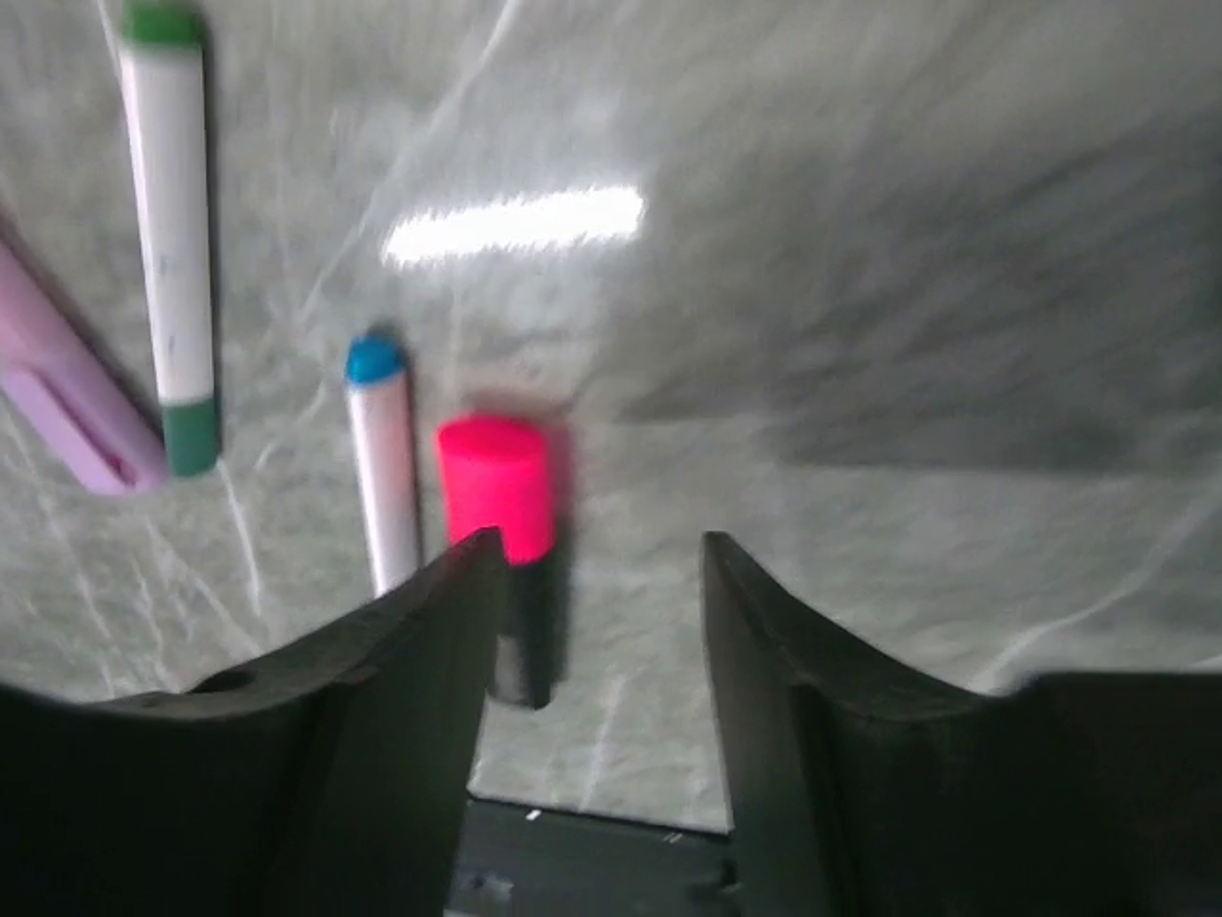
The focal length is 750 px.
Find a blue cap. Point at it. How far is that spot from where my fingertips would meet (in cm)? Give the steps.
Where the fingertips would meet: at (598, 547), depth ≈ 14.9 cm
Blue cap: at (375, 358), depth ≈ 16.8 cm
Ahead = object depth - fingertip depth = 16.8 - 14.9 = 1.9 cm
Right of the fingertips ≈ -5.1 cm
Down from the fingertips ≈ -4.0 cm
Distance = √(ahead² + right² + down²) = √(1.9² + (-5.1)² + (-4.0)²) = 6.8 cm
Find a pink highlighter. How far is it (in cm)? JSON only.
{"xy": [58, 383], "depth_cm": 19.2}
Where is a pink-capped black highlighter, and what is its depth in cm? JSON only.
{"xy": [493, 457], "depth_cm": 16.5}
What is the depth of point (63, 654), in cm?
33.2
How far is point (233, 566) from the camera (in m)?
0.249
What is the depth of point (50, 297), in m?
0.193
